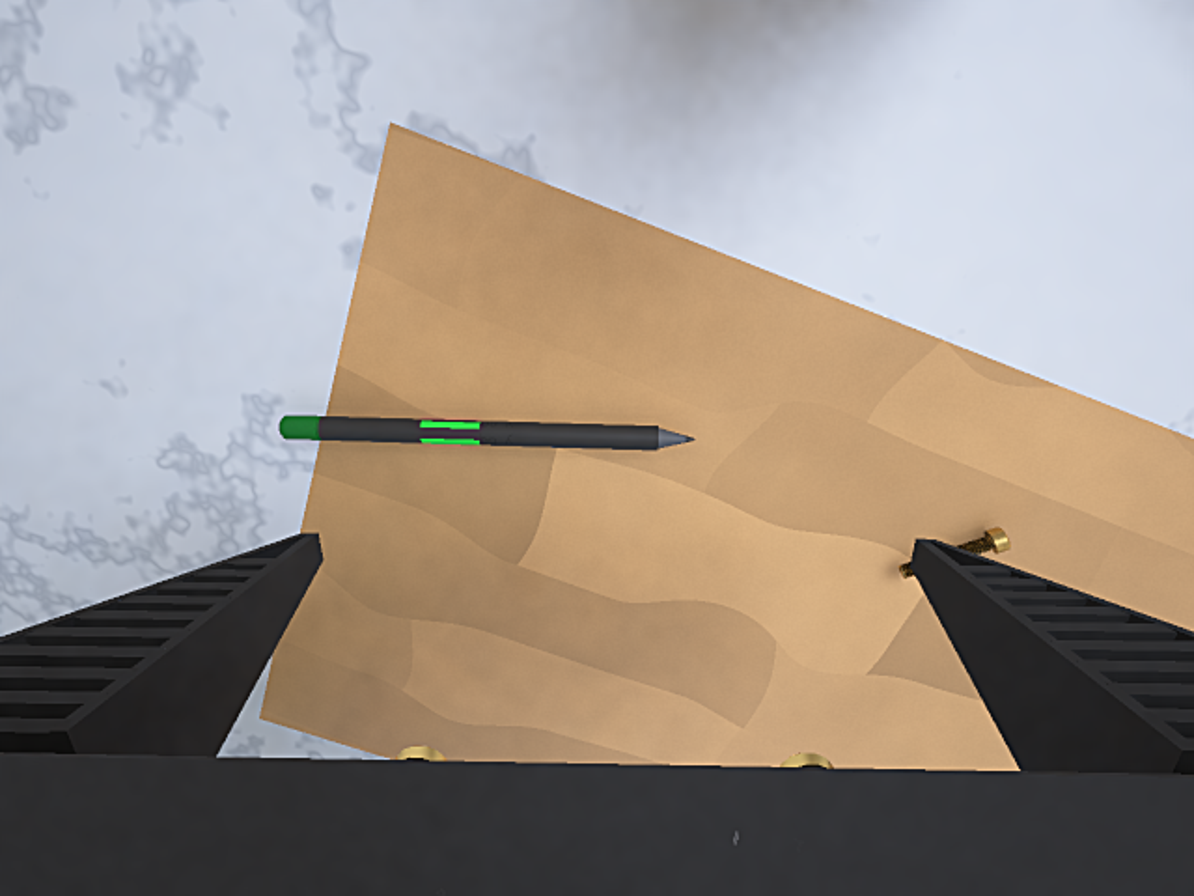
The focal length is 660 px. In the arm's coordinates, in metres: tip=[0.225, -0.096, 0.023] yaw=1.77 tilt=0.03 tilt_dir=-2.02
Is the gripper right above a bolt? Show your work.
Bolt: pixel (984, 544)
Going straight down, the gripper lands at: (621, 402)
Error right in the image: about 0.115 m
Error up in the image: about -0.043 m
Image right, in the arm's axes = (cos(yaw), sin(yaw)) = (cos(1.77), sin(1.77)) = (-0.198, 0.980)
Image up, in the arm's axes = (-sin(yaw), cos(yaw)) = (-0.980, -0.198)
Move = error right * image right + error up * image up = 0.115 * (-0.198, 0.980) + (-0.043) * (-0.980, -0.198) = (0.019, 0.121) m
New position = tip + move = (0.225, -0.096) + (0.019, 0.121) = (0.244, 0.025) m
Distance to move = sqrt(0.019^2 + 0.121^2) = 0.122 m
Lined up (within 0.02 m)? 0.122 >= 0.02, so no
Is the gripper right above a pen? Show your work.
Pen: pixel (478, 432)
Going straight down, the gripper lands at: (621, 402)
Error right in the image: about -0.042 m
Error up in the image: about -0.008 m
Image right, in the arm's axes = (cos(yaw), sin(yaw)) = (cos(1.77), sin(1.77)) = (-0.198, 0.980)
Image up, in the arm's axes = (-sin(yaw), cos(yaw)) = (-0.980, -0.198)
Move = error right * image right + error up * image up = -0.042 * (-0.198, 0.980) + (-0.008) * (-0.980, -0.198) = (0.016, -0.040) m
New position = tip + move = (0.225, -0.096) + (0.016, -0.040) = (0.241, -0.136) m
Distance to move = sqrt(0.016^2 + (-0.040)^2) = 0.043 m
Lined up (within 0.02 m)? 0.043 >= 0.02, so no
